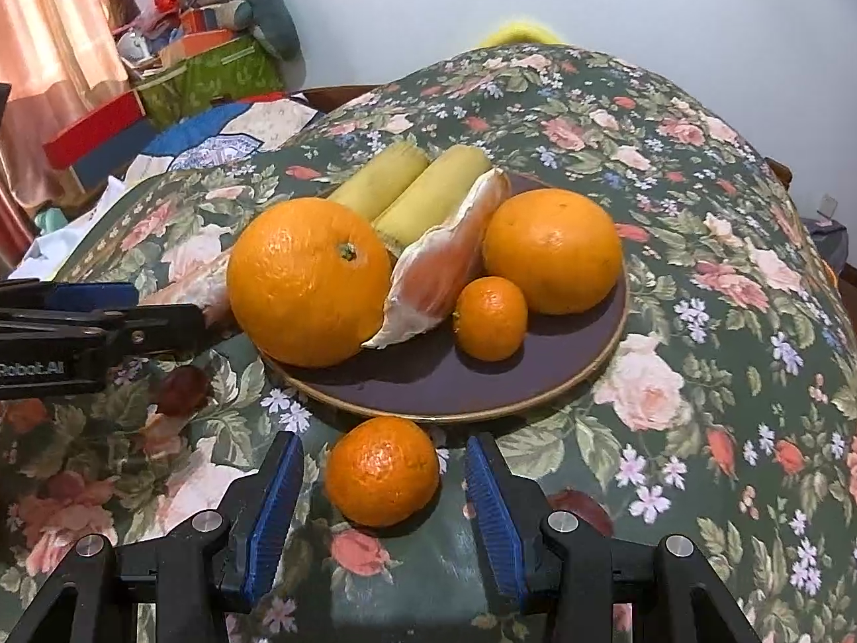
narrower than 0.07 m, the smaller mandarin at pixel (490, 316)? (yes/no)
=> Yes.
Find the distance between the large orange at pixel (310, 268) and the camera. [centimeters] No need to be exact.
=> 13 cm.
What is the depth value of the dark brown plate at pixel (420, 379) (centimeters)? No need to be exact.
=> 16 cm.
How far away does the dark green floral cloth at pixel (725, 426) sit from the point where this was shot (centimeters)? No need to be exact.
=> 13 cm.
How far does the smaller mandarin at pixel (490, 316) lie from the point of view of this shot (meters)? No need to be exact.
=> 0.15 m.
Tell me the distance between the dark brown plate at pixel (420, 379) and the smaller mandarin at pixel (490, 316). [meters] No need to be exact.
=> 0.04 m.
